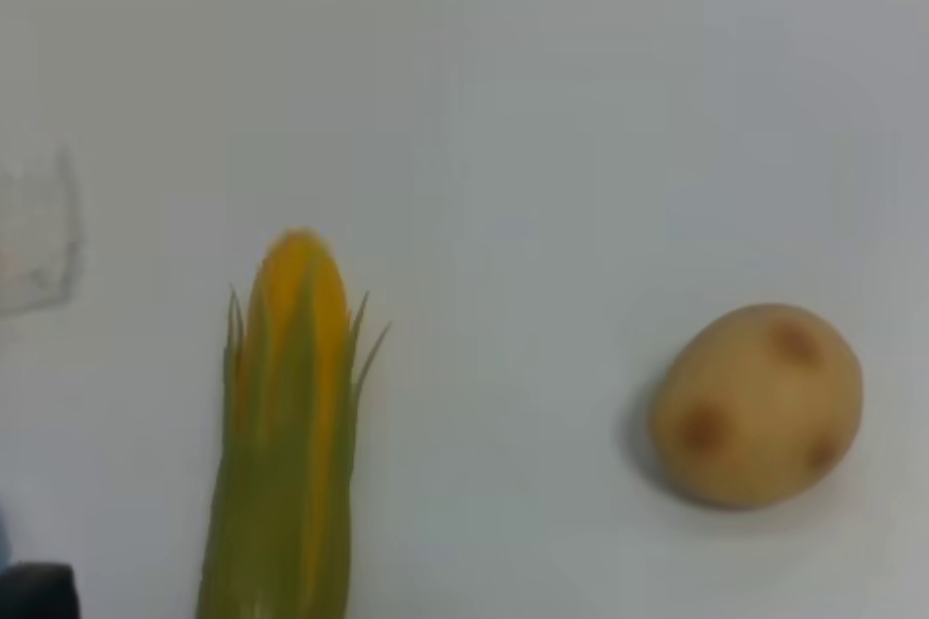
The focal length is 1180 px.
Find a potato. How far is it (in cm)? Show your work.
Location: (755, 403)
Opposite edges: (677, 490), (837, 330)
Span in the image = √((837 - 677)² + (490 - 330)²) = 226 px
Physical span ≈ 7.7 cm
Distance = focal length · physical span / span in the image = 1180 · 7.7 / 226 = 40.2 cm
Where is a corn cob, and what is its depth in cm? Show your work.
Location: (279, 470)
Opposite edges: (216, 481), (351, 495)
Span in the image = √((351 - 216)² + (495 - 481)²) = 136 px
Physical span ≈ 4.6 cm
Distance = focal length · physical span / span in the image = 1180 · 4.6 / 136 = 39.9 cm
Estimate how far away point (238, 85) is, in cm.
57.3
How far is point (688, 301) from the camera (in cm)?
47.6
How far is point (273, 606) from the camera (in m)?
0.378
